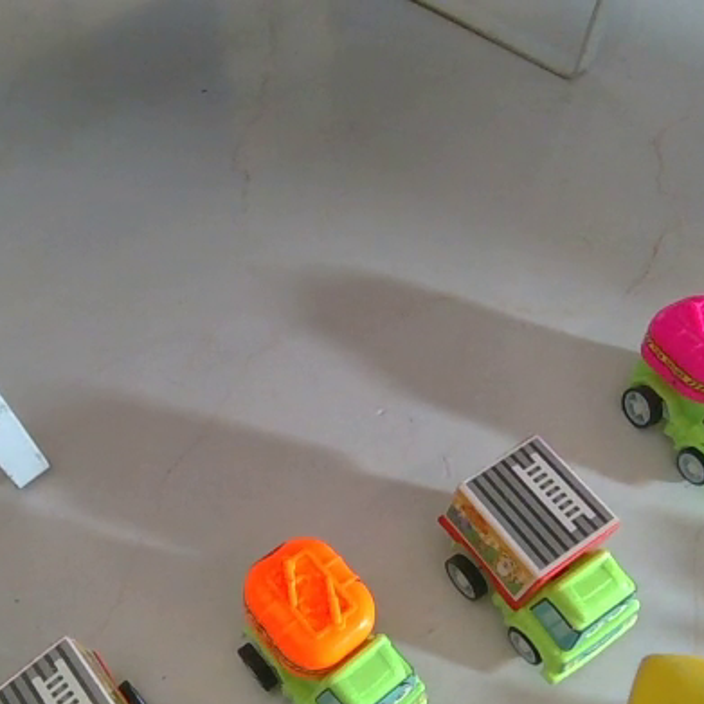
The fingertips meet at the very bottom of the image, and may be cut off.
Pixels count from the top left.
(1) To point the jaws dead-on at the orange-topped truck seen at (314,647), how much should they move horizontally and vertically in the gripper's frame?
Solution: right: 1.0 centimeters; down: 3.8 centimeters
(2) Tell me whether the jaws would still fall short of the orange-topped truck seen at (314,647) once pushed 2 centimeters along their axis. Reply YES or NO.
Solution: YES
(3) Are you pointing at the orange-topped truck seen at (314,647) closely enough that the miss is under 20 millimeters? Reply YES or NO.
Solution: NO
